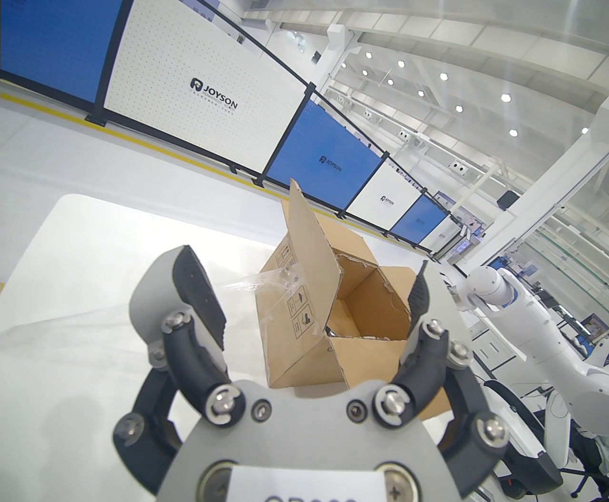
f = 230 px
In this photo, of the box at (304, 308) and the spot at (86, 168), the one closer to the camera is the box at (304, 308).
The depth of the spot at (289, 131) is 2.33 meters.
The z-distance from the camera to the spot at (397, 312) is 0.51 meters.
Taking depth into account, the spot at (397, 312) and the box at (304, 308) are 0.28 meters apart.
The scene depth at the spot at (426, 130) is 6.28 meters.
Of the spot at (279, 148) and the spot at (80, 337), the more distant from the viewpoint is the spot at (279, 148).
